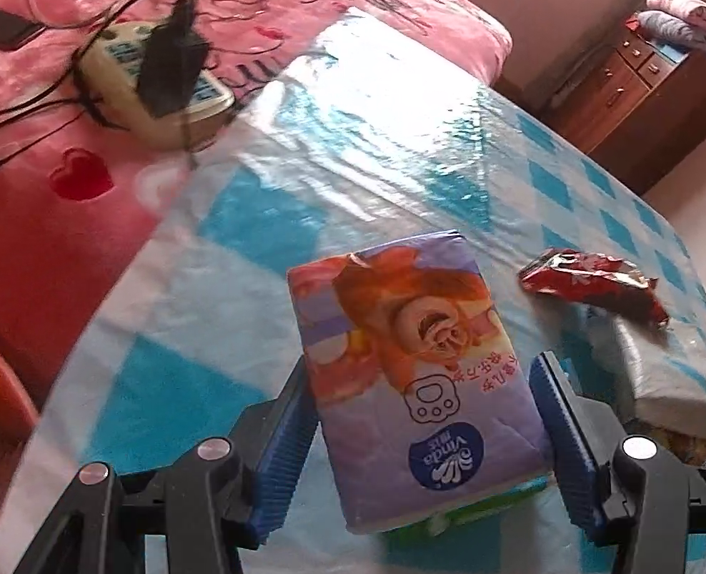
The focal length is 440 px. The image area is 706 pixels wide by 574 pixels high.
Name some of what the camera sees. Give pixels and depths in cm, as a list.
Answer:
- blue-and-white checked bench (363, 158): 28.4 cm
- purple tissue pack (420, 387): 10.0 cm
- cream power strip (126, 101): 31.9 cm

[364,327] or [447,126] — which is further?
[447,126]

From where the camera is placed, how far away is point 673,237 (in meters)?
0.547

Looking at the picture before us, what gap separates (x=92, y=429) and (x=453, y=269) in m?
0.131

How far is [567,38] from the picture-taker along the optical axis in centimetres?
206.2

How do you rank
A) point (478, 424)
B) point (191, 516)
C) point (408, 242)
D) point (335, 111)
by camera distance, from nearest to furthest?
point (191, 516) < point (478, 424) < point (408, 242) < point (335, 111)

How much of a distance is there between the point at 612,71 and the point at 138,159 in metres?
2.163

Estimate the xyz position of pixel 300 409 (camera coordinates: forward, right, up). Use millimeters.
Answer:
(102, -13, -29)

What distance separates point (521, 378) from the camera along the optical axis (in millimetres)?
98

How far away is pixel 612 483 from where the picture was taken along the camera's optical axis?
0.213ft

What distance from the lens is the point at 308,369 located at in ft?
0.350

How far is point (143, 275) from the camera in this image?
0.171 m

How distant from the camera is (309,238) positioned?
22.3cm

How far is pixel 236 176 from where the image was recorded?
22.2 centimetres

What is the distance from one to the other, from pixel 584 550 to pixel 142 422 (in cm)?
21.6

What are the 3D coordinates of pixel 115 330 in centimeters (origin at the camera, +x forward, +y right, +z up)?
(15.1, -9.2, -1.8)

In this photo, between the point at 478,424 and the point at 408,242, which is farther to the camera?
the point at 408,242
